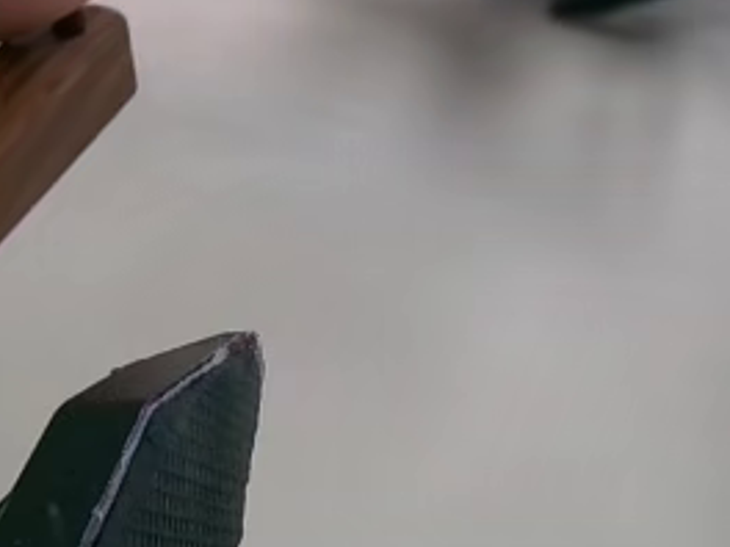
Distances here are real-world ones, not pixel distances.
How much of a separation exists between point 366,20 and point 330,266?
11.3 centimetres

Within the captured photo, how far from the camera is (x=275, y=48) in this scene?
313 millimetres

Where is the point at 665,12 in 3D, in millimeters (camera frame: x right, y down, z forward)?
(94, -82, 334)

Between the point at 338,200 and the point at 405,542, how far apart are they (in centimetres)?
9.9

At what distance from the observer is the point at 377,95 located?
0.966 ft

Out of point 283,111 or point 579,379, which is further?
point 283,111

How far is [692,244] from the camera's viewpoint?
0.247m

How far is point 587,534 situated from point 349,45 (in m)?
0.176

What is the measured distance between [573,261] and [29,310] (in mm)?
116

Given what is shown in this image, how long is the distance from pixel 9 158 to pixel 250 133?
0.198 feet

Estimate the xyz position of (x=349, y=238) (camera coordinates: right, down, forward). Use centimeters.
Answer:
(-0.3, -0.8, 24.8)

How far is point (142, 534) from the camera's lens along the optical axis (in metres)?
0.074

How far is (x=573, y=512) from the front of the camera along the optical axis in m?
0.188

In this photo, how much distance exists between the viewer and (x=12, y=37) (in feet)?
0.882

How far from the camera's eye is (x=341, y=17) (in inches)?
12.84

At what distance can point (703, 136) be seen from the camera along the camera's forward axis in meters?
0.282

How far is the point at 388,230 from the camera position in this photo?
0.821ft

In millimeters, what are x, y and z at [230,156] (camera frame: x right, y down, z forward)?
(-32, -29, 273)

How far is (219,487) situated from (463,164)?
186 millimetres
